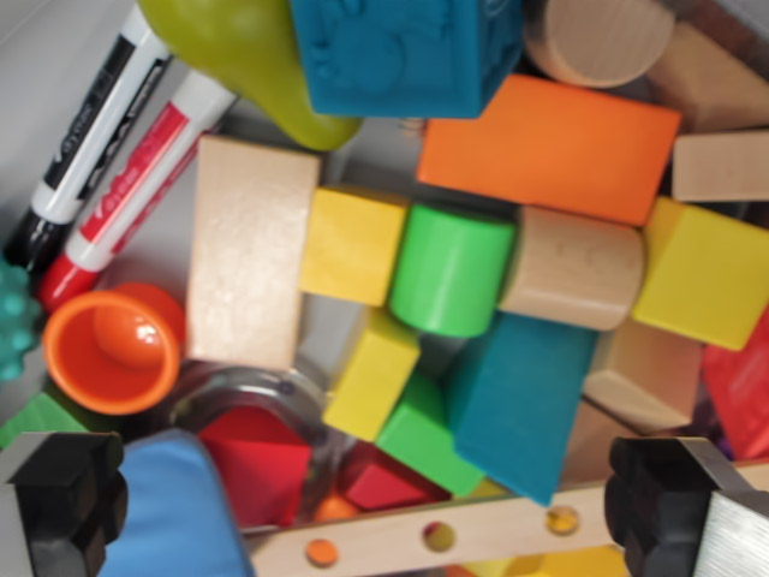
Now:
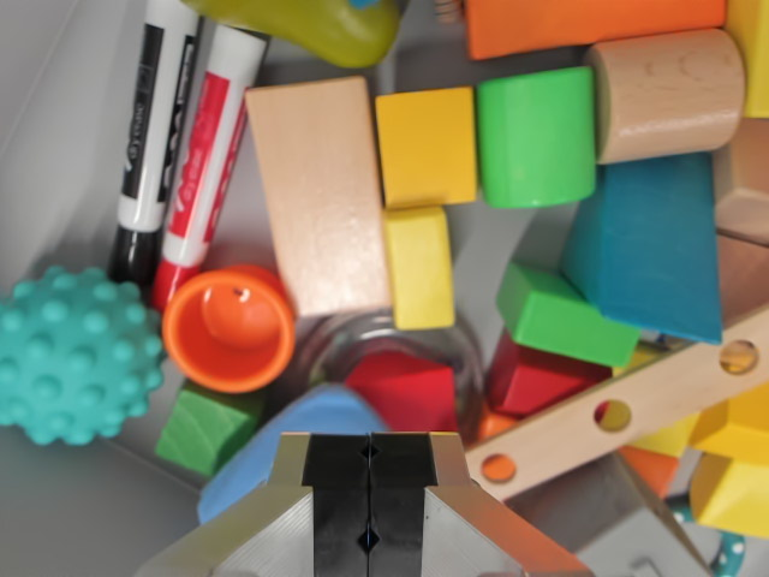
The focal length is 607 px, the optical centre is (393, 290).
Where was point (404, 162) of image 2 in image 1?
[324, 251]
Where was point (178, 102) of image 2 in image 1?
[128, 115]
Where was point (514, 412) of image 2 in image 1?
[356, 503]
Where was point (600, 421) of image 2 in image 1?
[427, 537]
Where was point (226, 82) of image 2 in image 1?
[185, 119]
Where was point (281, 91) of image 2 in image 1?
[231, 146]
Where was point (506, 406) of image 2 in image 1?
[350, 495]
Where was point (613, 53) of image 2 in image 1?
[536, 222]
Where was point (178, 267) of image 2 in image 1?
[76, 266]
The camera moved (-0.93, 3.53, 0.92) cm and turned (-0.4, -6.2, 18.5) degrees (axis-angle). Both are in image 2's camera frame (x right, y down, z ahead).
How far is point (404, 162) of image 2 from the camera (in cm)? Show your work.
Match in image 1: (324, 251)
Lens distortion: small
With the camera's turn undone = (324, 251) rotated by (0.4, 6.2, -18.5) degrees = (379, 260)
Parallax in y = 260 - 162 = 98 px
Pixels from centre = 260 - 290 = -30 px
Depth = (focal length × move down - pixels from centre × move ahead) / parallax = (607 × 3.53 - (-30) × 0.92) / 98 = (2142.71 - (-27.6)) / 98 = 2170.31 / 98 = 22.1 cm
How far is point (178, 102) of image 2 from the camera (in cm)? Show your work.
Match in image 1: (128, 115)
Lens distortion: small
With the camera's turn undone = (128, 115) rotated by (0.4, 6.2, -18.5) degrees = (162, 197)
Parallax in y = 197 - 102 = 95 px
Pixels from centre = 197 - 290 = -93 px
Depth = (focal length × move down - pixels from centre × move ahead) / parallax = (607 × 3.53 - (-93) × 0.92) / 95 = (2142.71 - (-85.56)) / 95 = 2228.27 / 95 = 23.5 cm
